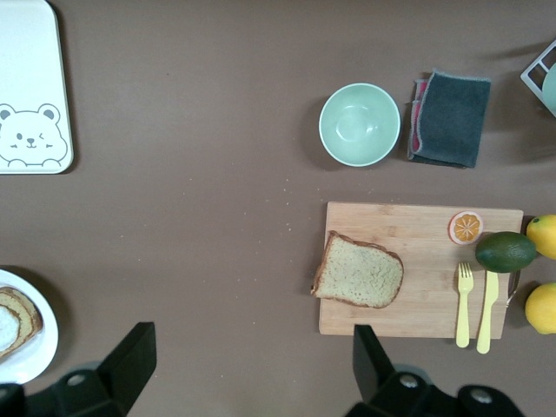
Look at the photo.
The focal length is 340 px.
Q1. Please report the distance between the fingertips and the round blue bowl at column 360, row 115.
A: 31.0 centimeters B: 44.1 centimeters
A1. B

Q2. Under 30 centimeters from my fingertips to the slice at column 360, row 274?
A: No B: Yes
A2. A

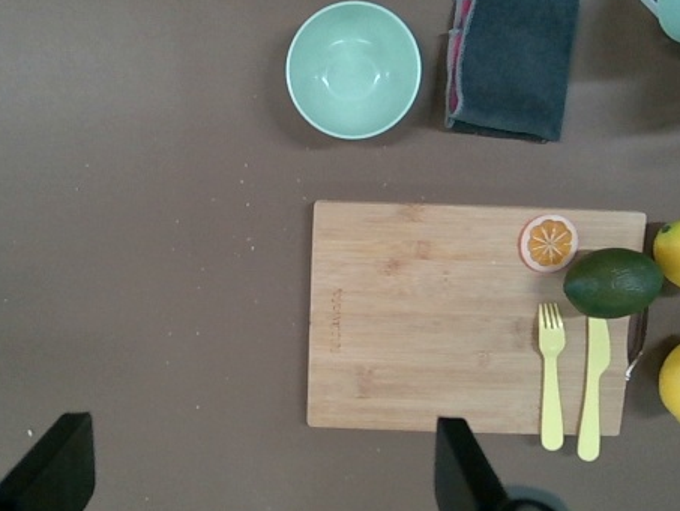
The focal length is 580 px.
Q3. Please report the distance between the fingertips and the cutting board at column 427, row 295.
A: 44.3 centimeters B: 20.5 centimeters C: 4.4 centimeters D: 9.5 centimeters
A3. A

